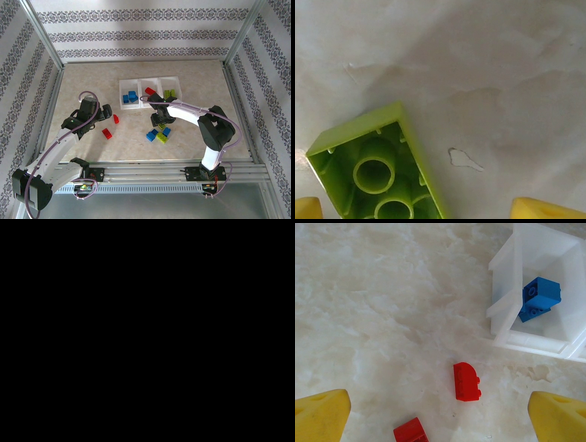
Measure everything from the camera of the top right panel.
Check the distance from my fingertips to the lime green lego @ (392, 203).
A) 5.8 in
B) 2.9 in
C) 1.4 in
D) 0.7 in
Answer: D) 0.7 in
